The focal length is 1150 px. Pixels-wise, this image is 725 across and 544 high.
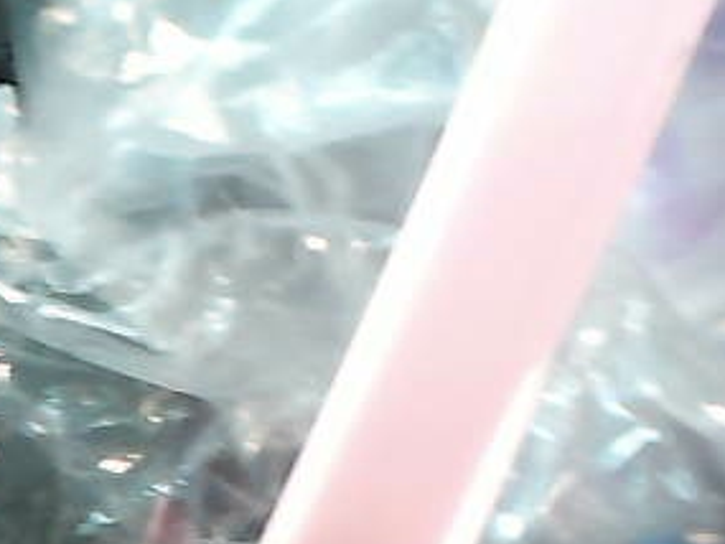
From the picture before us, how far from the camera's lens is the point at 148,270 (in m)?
0.166

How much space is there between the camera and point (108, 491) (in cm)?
18.8

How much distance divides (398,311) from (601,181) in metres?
0.016

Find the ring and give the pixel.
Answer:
(515, 268)

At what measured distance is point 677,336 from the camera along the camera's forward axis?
126 mm

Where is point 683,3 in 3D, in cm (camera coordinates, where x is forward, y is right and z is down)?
(7.9, 2.1, -1.8)

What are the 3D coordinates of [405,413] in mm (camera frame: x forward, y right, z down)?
(82, 3, 10)

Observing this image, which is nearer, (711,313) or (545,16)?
(545,16)

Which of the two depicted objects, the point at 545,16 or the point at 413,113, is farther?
the point at 413,113

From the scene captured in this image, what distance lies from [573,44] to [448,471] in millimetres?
30

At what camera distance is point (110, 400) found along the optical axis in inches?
7.28

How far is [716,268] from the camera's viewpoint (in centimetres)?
12.5

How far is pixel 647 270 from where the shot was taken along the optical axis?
0.126 m

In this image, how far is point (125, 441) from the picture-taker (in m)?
0.186

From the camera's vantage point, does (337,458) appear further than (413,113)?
No

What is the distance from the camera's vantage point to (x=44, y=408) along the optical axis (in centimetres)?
18.5
